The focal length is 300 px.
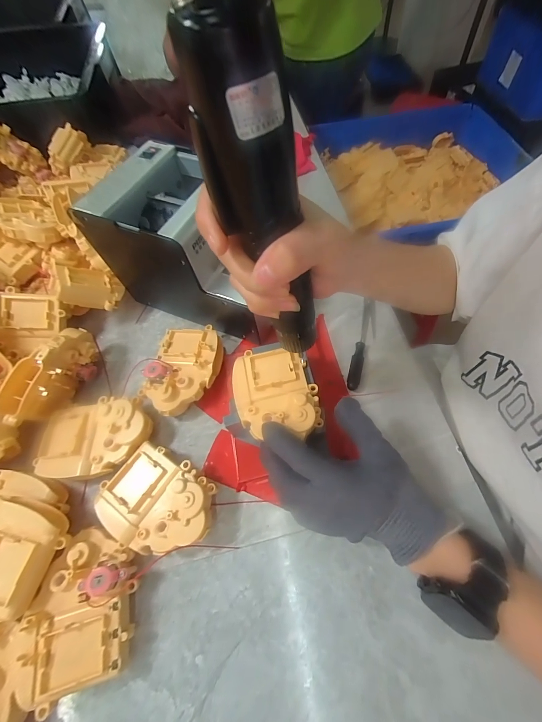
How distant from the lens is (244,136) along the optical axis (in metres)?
0.115

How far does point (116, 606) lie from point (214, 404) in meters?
0.175

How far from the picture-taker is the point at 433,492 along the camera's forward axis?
0.277 m

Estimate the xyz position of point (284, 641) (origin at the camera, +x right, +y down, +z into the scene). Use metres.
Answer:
(0.014, 0.219, 0.254)

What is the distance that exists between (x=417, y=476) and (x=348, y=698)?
0.167 metres

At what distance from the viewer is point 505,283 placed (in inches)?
9.56

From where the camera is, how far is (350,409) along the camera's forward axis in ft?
0.838

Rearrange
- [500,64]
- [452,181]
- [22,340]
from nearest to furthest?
[22,340], [452,181], [500,64]

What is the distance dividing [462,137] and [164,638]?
3.392 ft

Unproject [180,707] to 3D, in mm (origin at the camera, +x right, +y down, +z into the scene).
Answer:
(-63, 252, 248)

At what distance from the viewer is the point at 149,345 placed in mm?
393

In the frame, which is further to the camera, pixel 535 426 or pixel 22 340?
pixel 22 340

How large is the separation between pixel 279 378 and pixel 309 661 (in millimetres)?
219

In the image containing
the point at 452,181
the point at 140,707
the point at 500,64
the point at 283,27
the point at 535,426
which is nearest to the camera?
the point at 535,426

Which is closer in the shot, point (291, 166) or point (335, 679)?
point (291, 166)

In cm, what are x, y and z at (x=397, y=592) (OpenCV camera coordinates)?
(10.7, 18.9, 25.3)

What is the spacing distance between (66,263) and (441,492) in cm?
47.2

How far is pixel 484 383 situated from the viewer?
303 mm

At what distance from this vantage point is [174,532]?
10.54 inches

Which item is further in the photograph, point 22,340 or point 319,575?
point 22,340

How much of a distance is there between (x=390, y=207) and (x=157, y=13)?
0.912m

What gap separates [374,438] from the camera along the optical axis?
9.55 inches

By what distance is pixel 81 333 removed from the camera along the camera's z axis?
1.150 feet
